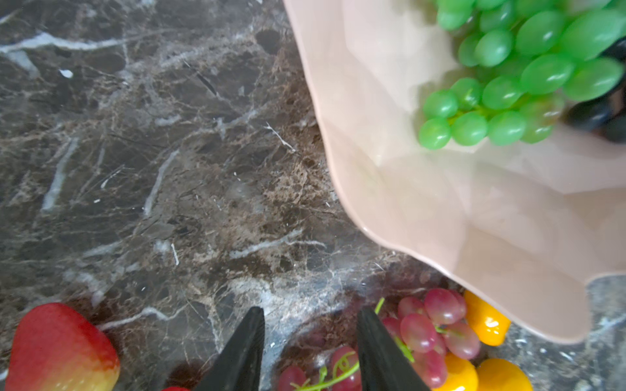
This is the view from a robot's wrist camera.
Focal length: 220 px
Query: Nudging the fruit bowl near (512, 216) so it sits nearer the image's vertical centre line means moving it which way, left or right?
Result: left
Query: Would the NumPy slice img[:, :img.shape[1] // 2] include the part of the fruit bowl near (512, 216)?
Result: no
